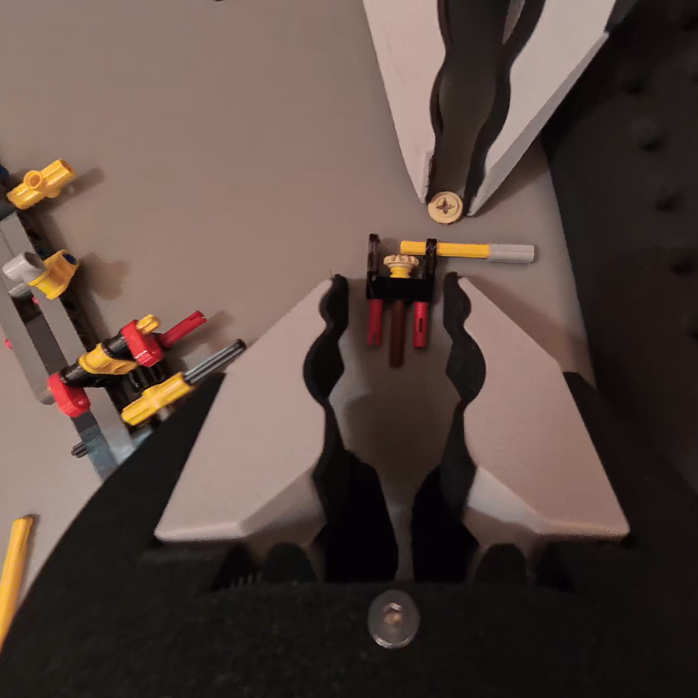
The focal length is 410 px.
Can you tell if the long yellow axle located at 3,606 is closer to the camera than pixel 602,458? No.
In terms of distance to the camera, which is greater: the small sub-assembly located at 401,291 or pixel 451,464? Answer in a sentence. In terms of distance to the camera, between the small sub-assembly located at 401,291 and pixel 451,464 the larger belongs to the small sub-assembly located at 401,291.
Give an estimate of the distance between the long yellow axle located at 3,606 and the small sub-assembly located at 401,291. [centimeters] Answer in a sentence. The actual distance between the long yellow axle located at 3,606 and the small sub-assembly located at 401,291 is close to 16.9 cm.
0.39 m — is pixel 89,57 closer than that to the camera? Yes.
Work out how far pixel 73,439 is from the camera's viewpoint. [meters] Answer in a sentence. Pixel 73,439 is at a depth of 0.166 m.
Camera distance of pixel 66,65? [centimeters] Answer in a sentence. Measured from the camera, pixel 66,65 is 18.9 cm away.
